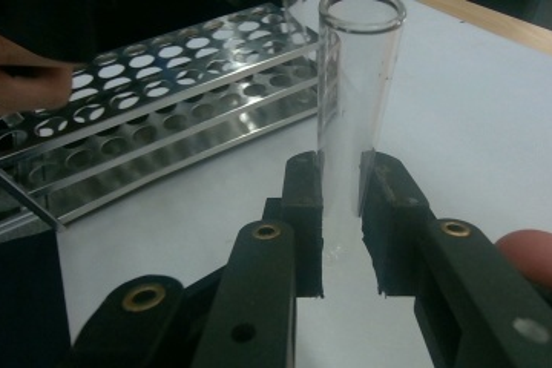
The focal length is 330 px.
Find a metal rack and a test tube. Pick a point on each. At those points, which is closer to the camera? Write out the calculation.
Metal rack: pixel (180, 95), depth ≈ 23.2 cm
Test tube: pixel (365, 62), depth ≈ 5.5 cm
Compare the depths: 5.5 < 23.2
Closer to the camera: test tube
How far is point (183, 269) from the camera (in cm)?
22.0
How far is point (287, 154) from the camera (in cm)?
28.6
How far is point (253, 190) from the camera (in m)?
0.261
